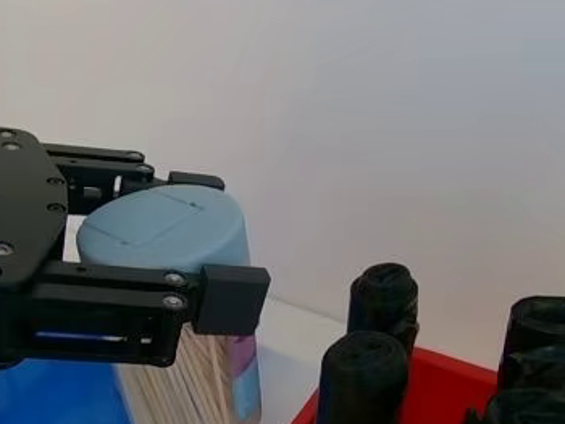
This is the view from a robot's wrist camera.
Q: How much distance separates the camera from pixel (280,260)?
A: Approximately 610 millimeters
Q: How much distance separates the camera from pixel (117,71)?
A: Approximately 608 millimeters
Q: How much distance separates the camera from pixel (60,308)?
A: Approximately 136 millimeters
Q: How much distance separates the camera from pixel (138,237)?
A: Approximately 175 millimeters
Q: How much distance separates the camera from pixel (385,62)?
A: Approximately 489 millimeters
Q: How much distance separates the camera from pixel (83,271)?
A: Approximately 147 millimeters
